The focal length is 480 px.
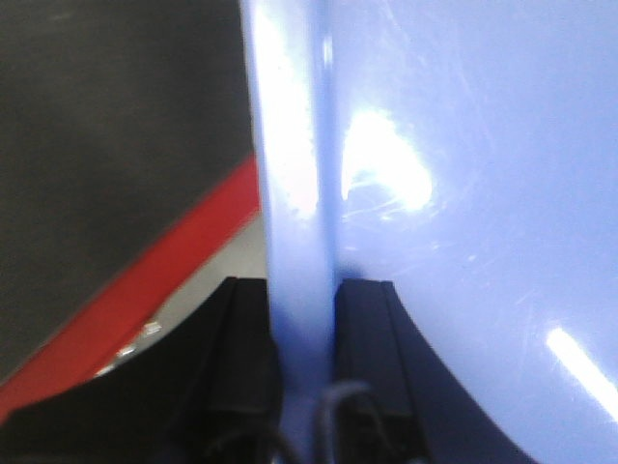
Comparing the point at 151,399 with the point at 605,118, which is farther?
the point at 605,118

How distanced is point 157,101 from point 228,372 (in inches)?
9.47

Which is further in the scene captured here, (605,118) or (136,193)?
(136,193)

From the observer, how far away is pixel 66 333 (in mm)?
266

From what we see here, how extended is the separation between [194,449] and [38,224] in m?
0.238

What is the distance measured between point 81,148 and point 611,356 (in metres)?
0.269

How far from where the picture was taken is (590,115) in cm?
12.5

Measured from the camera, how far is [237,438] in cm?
7.4

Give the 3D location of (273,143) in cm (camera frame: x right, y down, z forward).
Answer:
(-0.5, -1.3, 9.2)

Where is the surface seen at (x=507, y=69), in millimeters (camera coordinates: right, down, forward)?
(52, -35, 120)

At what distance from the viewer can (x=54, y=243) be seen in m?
0.267

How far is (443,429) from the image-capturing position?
0.065 m

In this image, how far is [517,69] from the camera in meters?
0.120

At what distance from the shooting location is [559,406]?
14.9cm

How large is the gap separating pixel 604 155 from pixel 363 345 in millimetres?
91

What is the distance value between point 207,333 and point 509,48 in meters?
0.098

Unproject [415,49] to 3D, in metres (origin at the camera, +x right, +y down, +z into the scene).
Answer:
(0.029, -0.040, 0.118)

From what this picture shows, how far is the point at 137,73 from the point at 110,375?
252 millimetres

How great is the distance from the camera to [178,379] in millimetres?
72

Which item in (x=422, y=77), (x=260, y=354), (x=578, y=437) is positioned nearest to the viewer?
(x=260, y=354)

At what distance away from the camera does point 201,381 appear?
0.073 metres

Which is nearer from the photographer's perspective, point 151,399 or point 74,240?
point 151,399

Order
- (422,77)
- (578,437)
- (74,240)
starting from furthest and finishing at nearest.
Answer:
(74,240) > (578,437) > (422,77)
